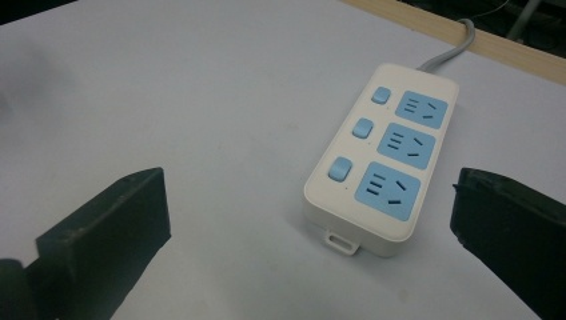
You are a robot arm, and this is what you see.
1. In this image, is the white power strip narrower than 120 mm?
yep
2. Tell me how far into the scene the white power strip sits, measured from the camera. Answer in mm. A rough figure will do.
185
